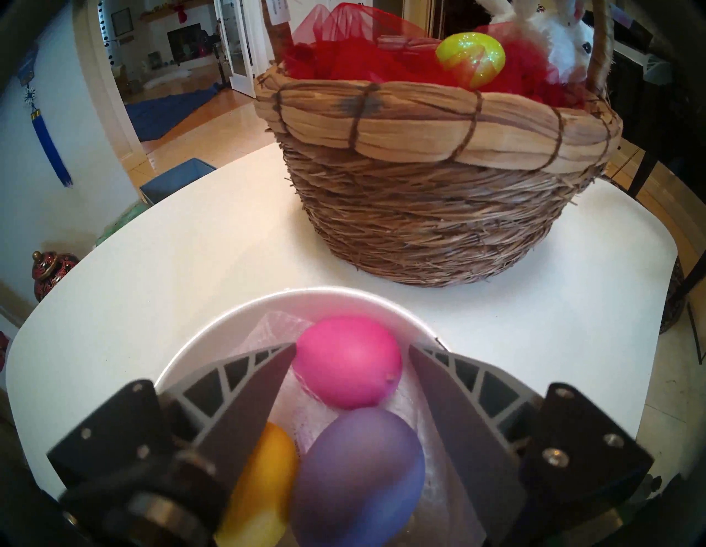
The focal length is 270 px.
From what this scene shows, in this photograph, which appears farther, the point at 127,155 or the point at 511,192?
the point at 127,155

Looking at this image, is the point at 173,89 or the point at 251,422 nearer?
the point at 251,422

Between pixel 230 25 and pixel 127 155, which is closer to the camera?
pixel 127 155

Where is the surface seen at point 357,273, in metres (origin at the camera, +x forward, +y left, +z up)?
(0.202, -0.004, -0.001)

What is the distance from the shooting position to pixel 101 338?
0.167 meters

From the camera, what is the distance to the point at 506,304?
184 mm

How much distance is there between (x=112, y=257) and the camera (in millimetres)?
219

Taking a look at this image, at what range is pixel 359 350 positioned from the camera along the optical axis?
113 mm

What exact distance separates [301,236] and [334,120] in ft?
0.437

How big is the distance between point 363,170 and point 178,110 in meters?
3.863

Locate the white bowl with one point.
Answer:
[214, 335]

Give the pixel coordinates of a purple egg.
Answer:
[358,477]

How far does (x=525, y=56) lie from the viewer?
159mm

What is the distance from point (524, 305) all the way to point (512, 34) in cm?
20.5

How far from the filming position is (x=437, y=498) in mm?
98

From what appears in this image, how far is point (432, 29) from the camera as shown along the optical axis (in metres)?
3.173

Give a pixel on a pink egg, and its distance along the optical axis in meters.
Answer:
(350, 366), 0.111 meters

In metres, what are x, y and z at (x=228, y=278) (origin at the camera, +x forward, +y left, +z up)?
(0.201, 0.095, -0.004)

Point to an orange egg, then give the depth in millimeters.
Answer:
(263, 481), 82 millimeters

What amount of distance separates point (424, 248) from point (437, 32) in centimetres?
469.5

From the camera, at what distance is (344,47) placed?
17.7cm
